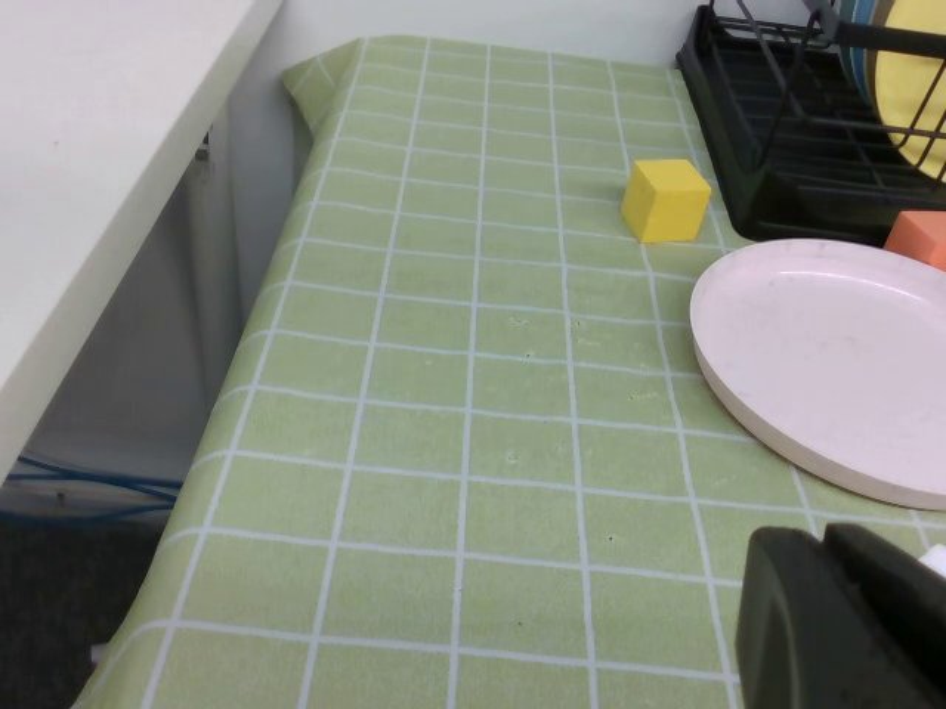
For the yellow cube, the width is 5.2 cm.
The yellow cube has a depth from the camera of 52.9 cm.
The estimated depth of the plate at [819, 336] from the camera is 48.3 cm.
The vector from the rack at [809, 163] to the yellow cube at [665, 203] has a length of 13.3 cm.
